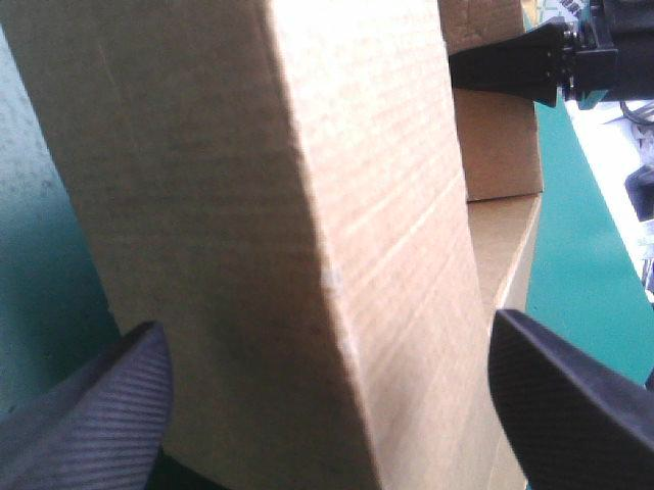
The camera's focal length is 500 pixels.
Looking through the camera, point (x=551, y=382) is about 0.090 m away.
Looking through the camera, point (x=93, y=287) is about 0.283 m away.
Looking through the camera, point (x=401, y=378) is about 0.122 m away.
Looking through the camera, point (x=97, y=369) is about 0.093 m away.
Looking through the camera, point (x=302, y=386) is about 0.115 m away.
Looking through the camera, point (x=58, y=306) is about 0.270 m away.
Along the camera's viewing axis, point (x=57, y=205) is 0.284 m out.
